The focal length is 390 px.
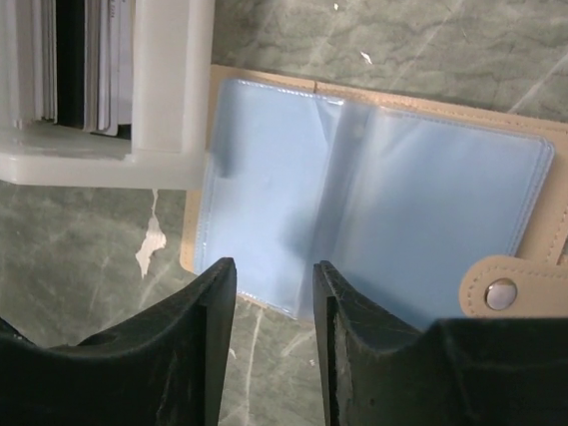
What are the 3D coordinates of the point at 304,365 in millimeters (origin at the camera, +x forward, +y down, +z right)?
(185, 73, 10)

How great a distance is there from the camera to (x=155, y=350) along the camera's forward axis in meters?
0.065

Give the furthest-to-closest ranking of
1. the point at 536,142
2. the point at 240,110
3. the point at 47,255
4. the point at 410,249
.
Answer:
the point at 47,255
the point at 240,110
the point at 410,249
the point at 536,142

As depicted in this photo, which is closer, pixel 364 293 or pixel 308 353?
pixel 364 293

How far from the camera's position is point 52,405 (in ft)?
0.139

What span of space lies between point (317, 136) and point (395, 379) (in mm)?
123

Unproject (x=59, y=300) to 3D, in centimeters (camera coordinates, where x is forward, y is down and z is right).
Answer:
(27.3, 6.1, -15.7)

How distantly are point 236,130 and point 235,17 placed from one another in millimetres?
53

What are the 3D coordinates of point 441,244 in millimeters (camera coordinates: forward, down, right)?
(144, 12, 58)

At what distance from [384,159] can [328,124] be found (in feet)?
0.086

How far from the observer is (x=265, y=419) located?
7.90 inches

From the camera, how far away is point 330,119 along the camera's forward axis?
0.508 ft

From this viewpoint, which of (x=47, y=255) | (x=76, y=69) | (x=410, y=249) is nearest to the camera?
(x=410, y=249)

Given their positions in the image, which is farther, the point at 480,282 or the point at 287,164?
the point at 287,164

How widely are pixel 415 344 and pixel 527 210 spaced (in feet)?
0.372

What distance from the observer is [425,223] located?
0.475ft

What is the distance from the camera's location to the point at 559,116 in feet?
0.418

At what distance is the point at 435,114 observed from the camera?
0.466 feet

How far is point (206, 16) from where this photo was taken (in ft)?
0.513

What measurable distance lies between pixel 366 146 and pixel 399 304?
0.064 meters

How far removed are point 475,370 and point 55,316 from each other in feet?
1.019

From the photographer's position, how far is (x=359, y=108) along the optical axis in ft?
0.496
